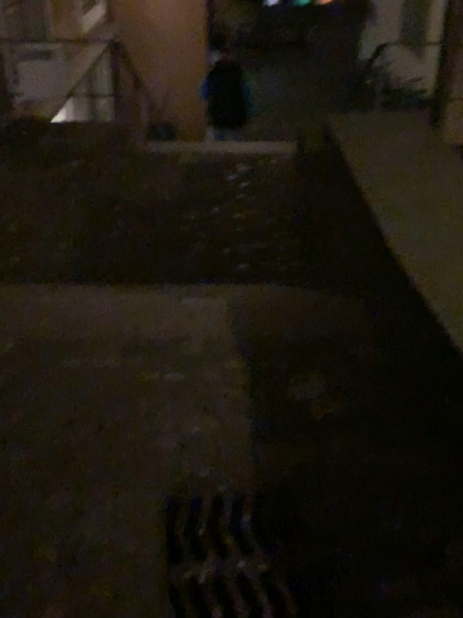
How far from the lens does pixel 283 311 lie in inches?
100

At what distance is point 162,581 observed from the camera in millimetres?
1605

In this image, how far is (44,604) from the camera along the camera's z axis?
1527 mm

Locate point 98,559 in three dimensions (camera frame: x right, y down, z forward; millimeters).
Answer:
(-311, 586, 1633)

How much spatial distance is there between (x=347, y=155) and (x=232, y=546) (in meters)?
1.78

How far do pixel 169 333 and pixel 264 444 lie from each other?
2.07 ft

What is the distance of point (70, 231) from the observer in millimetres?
4513

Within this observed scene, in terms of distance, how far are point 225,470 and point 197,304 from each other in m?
0.83

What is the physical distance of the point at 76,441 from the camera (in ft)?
6.41

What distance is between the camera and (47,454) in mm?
1909

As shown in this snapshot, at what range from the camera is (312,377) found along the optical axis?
2.20 metres

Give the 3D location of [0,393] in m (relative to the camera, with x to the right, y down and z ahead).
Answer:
(-0.71, 0.26, 2.12)

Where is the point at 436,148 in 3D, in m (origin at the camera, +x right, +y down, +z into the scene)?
(0.93, -0.72, 3.02)

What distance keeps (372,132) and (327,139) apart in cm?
22

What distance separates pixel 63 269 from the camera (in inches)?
161

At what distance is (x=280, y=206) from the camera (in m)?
4.87

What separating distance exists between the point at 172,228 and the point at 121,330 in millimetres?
2225
